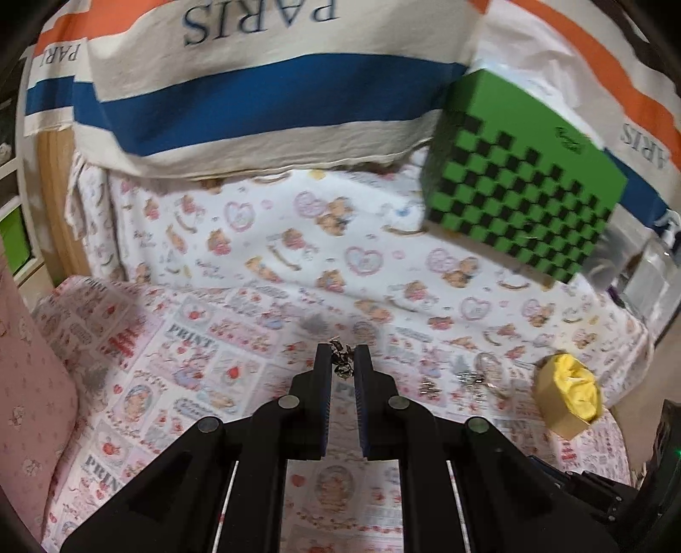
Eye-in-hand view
How far back from the lens is the printed cloth near [213, 362]? Roughly is fine. Answer in a sentence.
=> The distance from the camera to the printed cloth near [213, 362] is 206 millimeters.
How much distance separates the camera from the green-and-black checkered box near [524, 179]? Roughly is fine. Answer in a sentence.
=> Measured from the camera, the green-and-black checkered box near [524, 179] is 150 millimeters away.
Figure out whether the spot at pixel [436, 108] or the spot at pixel [127, 349] is nearer the camera. Answer in a sentence.
=> In the comparison between the spot at pixel [127, 349] and the spot at pixel [436, 108], the closer to the camera is the spot at pixel [127, 349].
